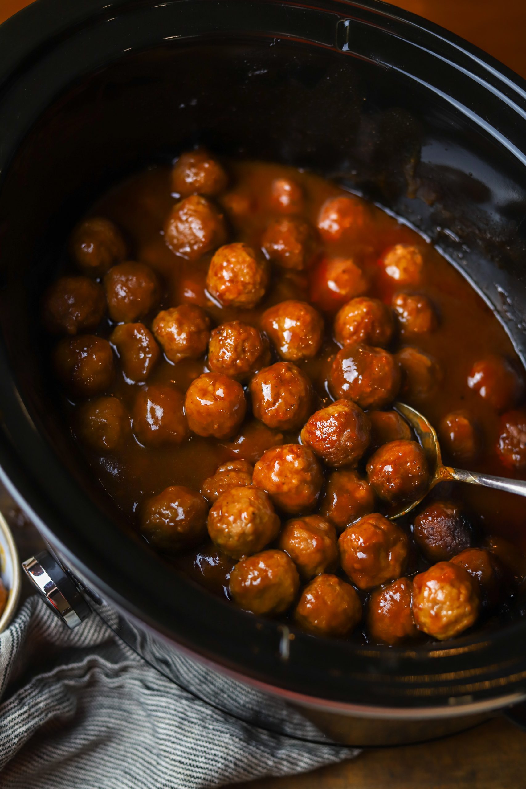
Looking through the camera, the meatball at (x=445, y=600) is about 37.4 cm away.
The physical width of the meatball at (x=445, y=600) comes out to 3.1 cm.
